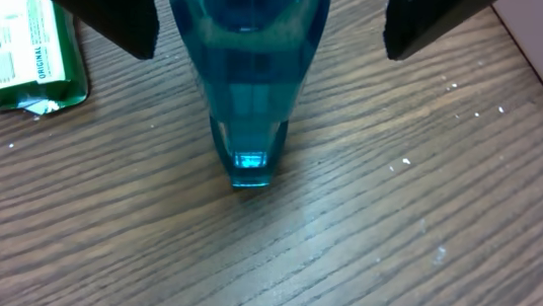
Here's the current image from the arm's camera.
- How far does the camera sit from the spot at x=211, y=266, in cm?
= 17.5
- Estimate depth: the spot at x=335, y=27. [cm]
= 21.9
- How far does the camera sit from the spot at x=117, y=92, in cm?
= 19.9
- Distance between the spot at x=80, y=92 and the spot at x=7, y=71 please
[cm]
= 3.4
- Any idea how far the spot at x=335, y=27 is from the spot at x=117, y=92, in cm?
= 14.5
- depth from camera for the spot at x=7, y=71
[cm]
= 17.3
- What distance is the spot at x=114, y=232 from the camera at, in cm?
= 17.7
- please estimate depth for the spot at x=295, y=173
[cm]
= 19.1
